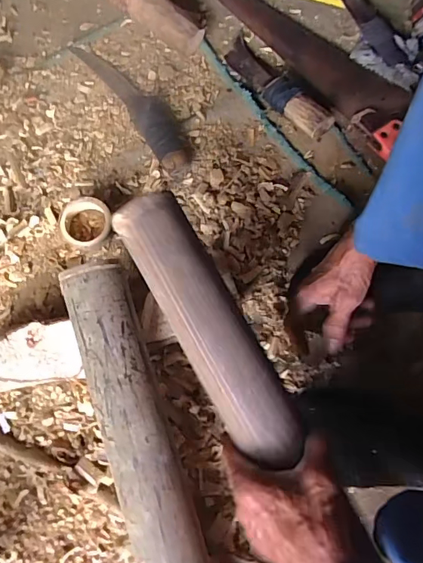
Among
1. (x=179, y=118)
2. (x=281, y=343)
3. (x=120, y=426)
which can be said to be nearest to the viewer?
(x=120, y=426)

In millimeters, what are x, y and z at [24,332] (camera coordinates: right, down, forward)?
(-228, 60, 538)

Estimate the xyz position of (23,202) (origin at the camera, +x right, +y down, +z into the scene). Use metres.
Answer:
(-0.276, -0.116, 0.632)

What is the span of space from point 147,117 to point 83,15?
252mm

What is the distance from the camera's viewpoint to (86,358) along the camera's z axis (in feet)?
1.624

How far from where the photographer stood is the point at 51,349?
21.49 inches

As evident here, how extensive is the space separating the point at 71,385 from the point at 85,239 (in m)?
0.200

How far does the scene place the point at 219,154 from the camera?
0.674 metres

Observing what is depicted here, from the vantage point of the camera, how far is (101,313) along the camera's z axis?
0.492 m

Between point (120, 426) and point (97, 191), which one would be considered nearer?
point (120, 426)

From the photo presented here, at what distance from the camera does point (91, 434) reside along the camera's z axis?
0.572 meters

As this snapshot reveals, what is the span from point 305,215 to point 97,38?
45.3cm

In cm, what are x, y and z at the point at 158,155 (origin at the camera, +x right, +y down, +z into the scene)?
(-7.9, -19.0, 65.0)

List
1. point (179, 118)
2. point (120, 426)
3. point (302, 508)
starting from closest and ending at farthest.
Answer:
point (302, 508) < point (120, 426) < point (179, 118)

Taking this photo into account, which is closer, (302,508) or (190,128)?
(302,508)

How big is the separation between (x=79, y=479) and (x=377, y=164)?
61.1 centimetres

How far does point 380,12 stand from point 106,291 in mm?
683

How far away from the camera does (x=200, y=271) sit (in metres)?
0.460

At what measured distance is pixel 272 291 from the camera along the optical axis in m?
0.636

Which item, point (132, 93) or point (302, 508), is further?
point (132, 93)

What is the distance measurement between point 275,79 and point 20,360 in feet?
1.811

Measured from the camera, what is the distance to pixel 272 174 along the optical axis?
2.209ft

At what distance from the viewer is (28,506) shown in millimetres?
553
